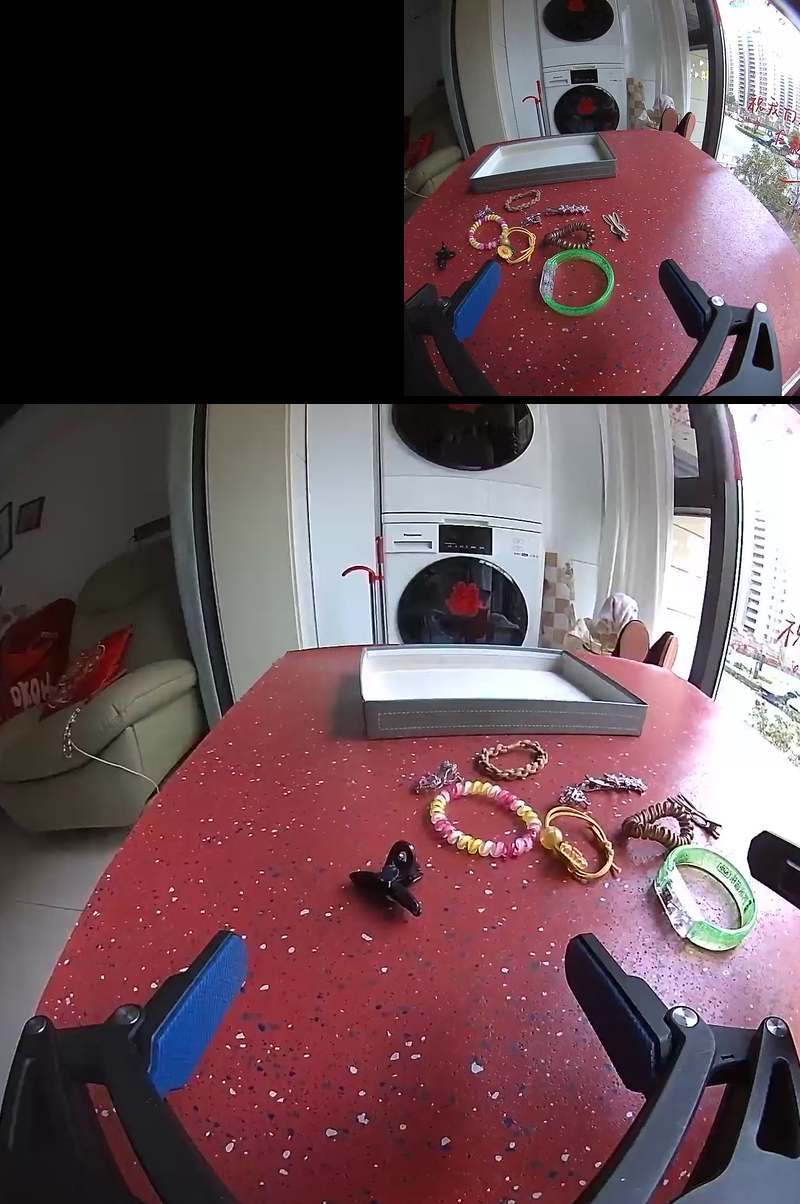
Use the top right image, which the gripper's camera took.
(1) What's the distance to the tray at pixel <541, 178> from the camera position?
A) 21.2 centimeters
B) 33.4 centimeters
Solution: B)
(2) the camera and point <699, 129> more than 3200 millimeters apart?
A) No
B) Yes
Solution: A)
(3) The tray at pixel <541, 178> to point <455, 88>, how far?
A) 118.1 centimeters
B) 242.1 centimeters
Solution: A)
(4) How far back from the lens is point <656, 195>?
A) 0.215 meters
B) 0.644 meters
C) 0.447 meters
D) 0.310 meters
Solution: D)
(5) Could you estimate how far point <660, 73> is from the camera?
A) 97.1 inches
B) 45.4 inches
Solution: B)
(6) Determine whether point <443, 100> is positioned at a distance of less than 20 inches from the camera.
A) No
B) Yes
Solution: A)
